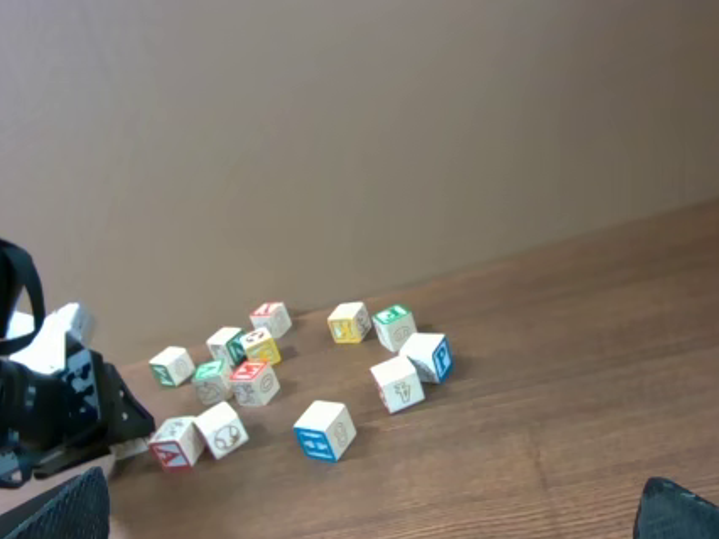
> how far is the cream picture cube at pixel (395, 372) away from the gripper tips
33.0 cm
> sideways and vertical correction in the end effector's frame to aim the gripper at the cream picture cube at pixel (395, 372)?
right 1.6 cm and down 15.4 cm
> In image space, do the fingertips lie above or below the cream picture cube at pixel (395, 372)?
below
